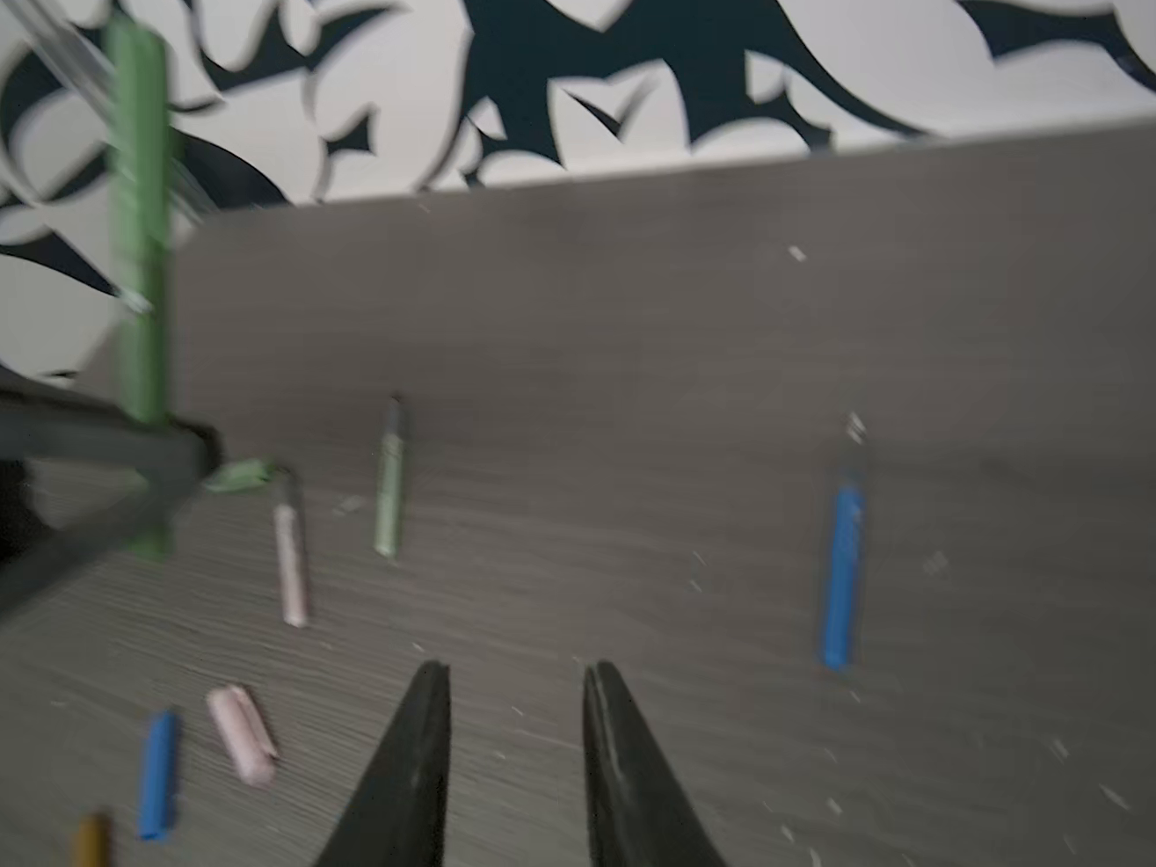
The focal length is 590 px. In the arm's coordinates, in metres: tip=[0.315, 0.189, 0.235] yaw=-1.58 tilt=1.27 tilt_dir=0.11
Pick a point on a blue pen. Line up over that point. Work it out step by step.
Blue pen: at (853, 466)
Where the gripper would land: (700, 860)
Error right in the picture ~ 0.114 m
Error up in the picture ~ 0.151 m
Picture right, in the arm's axes = (cos(yaw), sin(yaw)) = (cos(-1.58), sin(-1.58)) = (-0.009, -1.000)
Picture up, in the arm's axes = (-sin(yaw), cos(yaw)) = (1.000, -0.009)
Move = error right * picture right + error up * picture up = 0.114 * (-0.009, -1.000) + 0.151 * (1.000, -0.009) = (0.150, -0.115) m
Target = tip + move = (0.315, 0.189) + (0.150, -0.115) = (0.465, 0.074) m
Length of the move = sqrt(0.150**2 + (-0.115)**2) = 0.189 m
Lined up before moving (within 0.02 m)? 0.189 >= 0.02, so no
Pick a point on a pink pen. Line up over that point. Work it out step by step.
Pink pen: at (232, 708)
Where the gripper would land: (700, 860)
Error right in the picture ~ -0.249 m
Error up in the picture ~ 0.073 m
Picture right, in the arm's axes = (cos(yaw), sin(yaw)) = (cos(-1.58), sin(-1.58)) = (-0.009, -1.000)
Picture up, in the arm's axes = (-sin(yaw), cos(yaw)) = (1.000, -0.009)
Move = error right * picture right + error up * picture up = -0.249 * (-0.009, -1.000) + 0.073 * (1.000, -0.009) = (0.075, 0.248) m
Target = tip + move = (0.315, 0.189) + (0.075, 0.248) = (0.390, 0.437) m
Length of the move = sqrt(0.075**2 + 0.248**2) = 0.259 m
Lined up before moving (within 0.02 m)? 0.259 >= 0.02, so no
